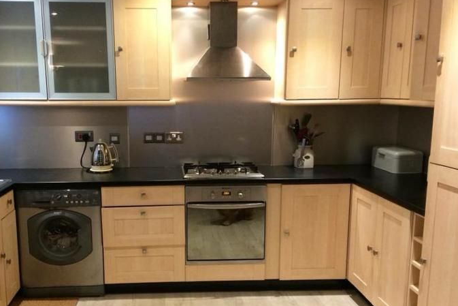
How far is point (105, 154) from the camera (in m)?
3.41
